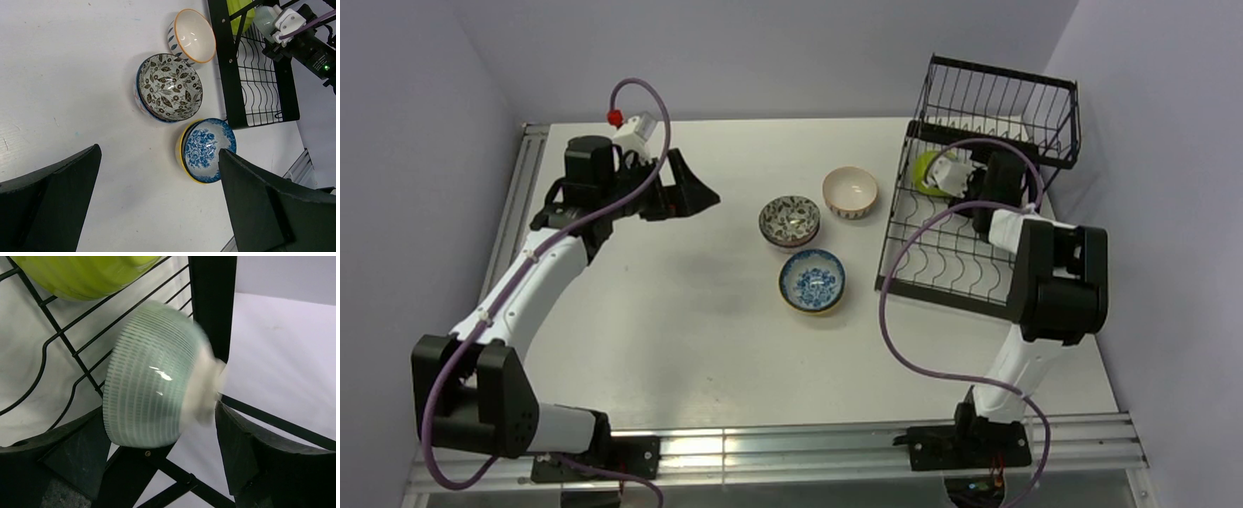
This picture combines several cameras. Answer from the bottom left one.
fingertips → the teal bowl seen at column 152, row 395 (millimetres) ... 40
